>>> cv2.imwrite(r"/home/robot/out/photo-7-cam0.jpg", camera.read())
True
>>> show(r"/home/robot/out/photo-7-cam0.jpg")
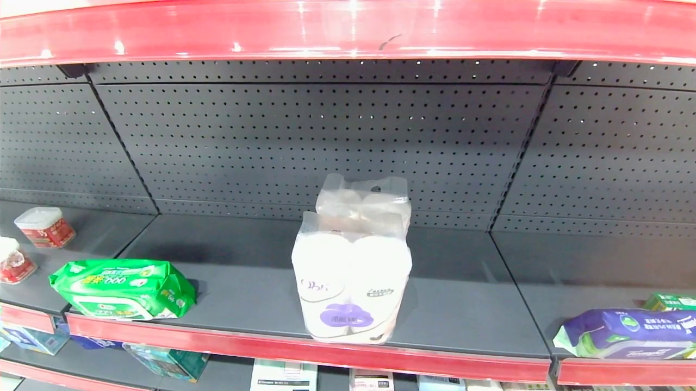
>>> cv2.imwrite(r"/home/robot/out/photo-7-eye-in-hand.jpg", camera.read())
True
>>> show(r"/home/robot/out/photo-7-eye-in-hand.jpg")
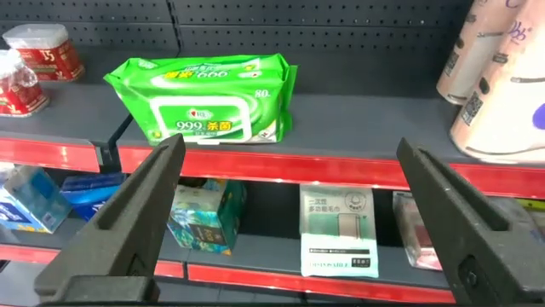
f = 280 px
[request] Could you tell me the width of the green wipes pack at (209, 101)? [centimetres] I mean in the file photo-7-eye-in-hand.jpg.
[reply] 10.5
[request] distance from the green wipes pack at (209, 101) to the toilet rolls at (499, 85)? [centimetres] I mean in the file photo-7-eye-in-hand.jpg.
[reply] 30.4
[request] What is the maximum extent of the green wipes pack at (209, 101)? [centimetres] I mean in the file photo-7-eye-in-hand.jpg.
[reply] 19.7
